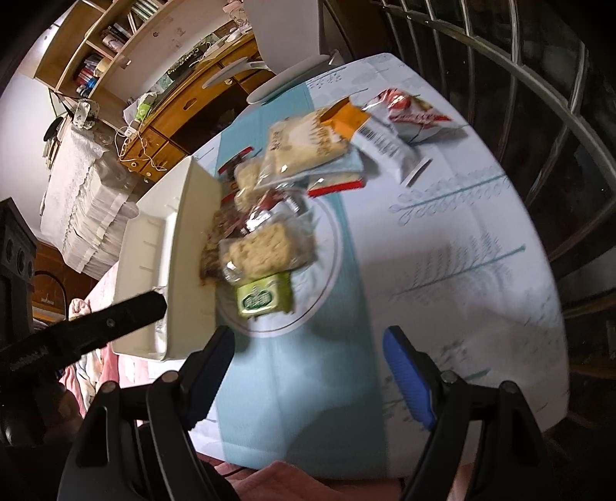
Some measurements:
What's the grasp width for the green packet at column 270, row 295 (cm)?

4.0 cm

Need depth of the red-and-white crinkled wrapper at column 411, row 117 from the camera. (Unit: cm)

19.8 cm

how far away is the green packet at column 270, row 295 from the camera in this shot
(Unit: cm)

25.9 cm

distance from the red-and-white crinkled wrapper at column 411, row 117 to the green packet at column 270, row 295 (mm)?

251 mm

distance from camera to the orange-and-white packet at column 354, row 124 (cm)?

22.8 cm

